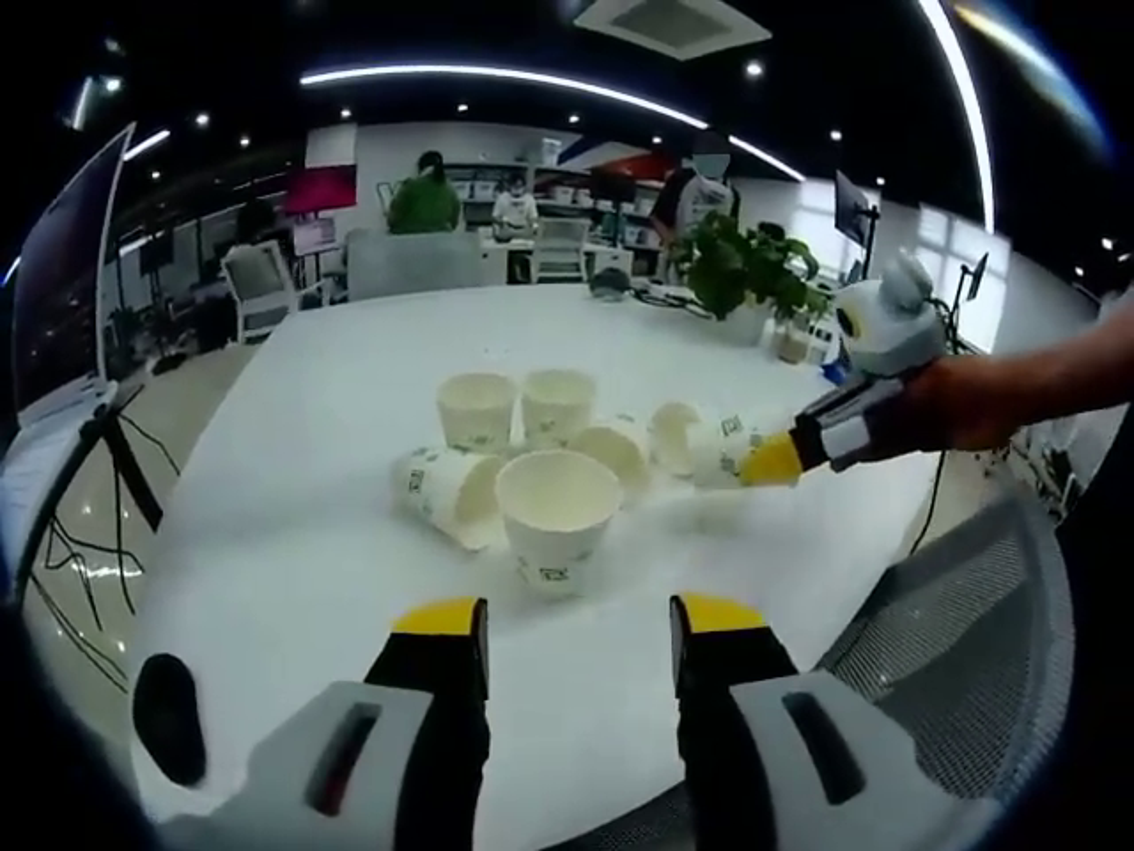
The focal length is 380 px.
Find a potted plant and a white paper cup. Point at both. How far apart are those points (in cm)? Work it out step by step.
Potted plant: at (746, 275), depth ~ 72.9 cm
White paper cup: at (557, 497), depth ~ 24.7 cm
Gap in the image plane ~ 54.8 cm
Depth gap = 72.9 - 24.7 = 48.2 cm
Distance = sqrt(gap in the image plane**2 + depth gap**2) = sqrt(54.8**2 + 48.2**2) = 73.0 cm
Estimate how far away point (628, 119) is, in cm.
391.7
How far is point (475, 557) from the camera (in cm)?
26.8
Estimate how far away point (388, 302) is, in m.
0.933
